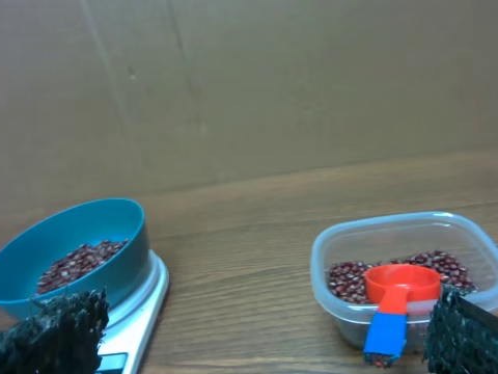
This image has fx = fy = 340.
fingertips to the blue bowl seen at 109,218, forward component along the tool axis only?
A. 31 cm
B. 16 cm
A. 31 cm
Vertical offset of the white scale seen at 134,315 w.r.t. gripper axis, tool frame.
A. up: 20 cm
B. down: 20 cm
B. down: 20 cm
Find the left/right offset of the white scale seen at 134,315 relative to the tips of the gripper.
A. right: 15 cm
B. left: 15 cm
B. left: 15 cm
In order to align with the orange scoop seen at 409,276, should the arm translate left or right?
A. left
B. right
B. right
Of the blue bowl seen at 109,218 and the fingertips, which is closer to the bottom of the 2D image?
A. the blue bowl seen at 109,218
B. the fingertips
B. the fingertips
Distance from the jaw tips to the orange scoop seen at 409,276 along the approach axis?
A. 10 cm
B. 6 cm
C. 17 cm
C. 17 cm
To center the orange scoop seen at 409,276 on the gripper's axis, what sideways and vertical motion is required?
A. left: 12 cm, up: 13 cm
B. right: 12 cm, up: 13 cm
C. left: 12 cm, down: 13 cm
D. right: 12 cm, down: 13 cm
D. right: 12 cm, down: 13 cm
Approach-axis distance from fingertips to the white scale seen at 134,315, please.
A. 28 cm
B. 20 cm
B. 20 cm
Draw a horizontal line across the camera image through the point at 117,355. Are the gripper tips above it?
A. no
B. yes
B. yes
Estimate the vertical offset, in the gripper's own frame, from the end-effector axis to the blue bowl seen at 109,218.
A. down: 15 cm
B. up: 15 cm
A. down: 15 cm
